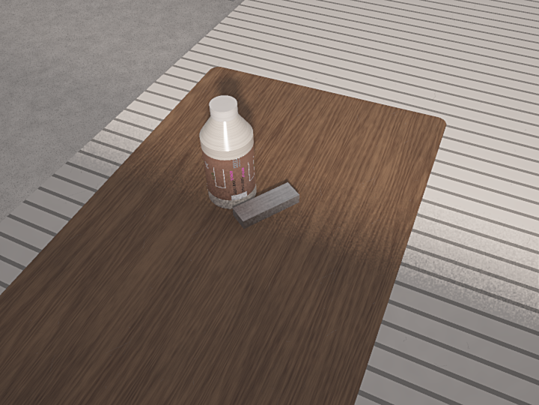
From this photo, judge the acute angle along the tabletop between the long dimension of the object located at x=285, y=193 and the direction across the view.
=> approximately 32°
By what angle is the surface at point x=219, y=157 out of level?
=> approximately 90°
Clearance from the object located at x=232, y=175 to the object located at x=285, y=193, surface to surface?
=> approximately 6 mm
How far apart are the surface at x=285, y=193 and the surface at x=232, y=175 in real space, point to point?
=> approximately 75 mm
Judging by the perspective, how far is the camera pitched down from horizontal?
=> approximately 47°
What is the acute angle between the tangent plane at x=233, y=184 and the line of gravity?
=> approximately 0°
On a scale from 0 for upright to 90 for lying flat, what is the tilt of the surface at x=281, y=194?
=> approximately 90°
